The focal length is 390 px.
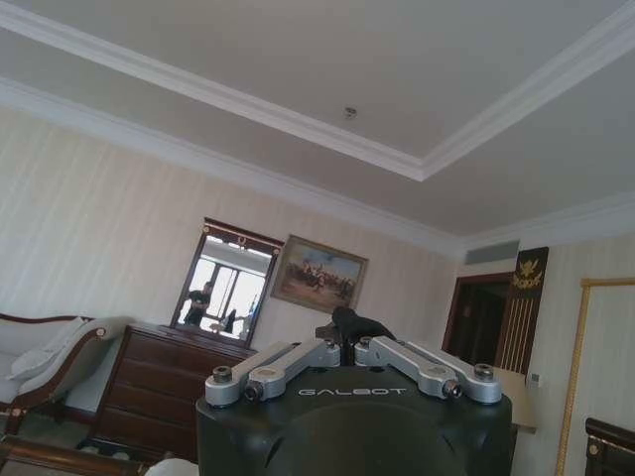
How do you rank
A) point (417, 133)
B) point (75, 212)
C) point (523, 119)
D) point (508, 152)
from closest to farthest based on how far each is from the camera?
point (523, 119) → point (508, 152) → point (417, 133) → point (75, 212)

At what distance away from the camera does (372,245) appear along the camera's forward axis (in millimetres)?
3840

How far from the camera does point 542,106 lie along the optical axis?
70.77 inches

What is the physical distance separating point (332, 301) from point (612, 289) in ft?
6.982

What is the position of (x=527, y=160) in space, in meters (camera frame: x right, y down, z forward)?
(1.216, -0.487, 2.268)

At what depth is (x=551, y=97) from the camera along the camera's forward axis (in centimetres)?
173.3

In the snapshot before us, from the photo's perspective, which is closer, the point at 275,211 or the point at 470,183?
the point at 470,183

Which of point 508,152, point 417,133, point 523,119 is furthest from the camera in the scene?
point 417,133

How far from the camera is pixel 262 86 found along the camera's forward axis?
2.533 metres

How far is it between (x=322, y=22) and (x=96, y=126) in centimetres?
254.6

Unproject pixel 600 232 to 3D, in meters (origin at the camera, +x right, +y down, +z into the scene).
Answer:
(1.788, -0.070, 2.460)

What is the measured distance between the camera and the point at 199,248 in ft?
11.225

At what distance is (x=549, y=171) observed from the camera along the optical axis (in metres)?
2.323

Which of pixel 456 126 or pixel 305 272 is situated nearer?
pixel 456 126

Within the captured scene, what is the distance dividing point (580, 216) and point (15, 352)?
13.768 ft

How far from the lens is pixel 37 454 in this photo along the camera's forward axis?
4.485 ft

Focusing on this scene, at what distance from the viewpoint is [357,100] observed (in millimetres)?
2395

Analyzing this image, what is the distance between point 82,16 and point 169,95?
24.98 inches

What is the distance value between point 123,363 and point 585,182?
3.290m

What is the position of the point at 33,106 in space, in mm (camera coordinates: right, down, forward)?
(-2468, -1185, 3357)

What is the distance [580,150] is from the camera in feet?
6.709

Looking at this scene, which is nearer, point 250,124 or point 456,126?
point 456,126

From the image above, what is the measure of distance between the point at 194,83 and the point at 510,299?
9.240 ft
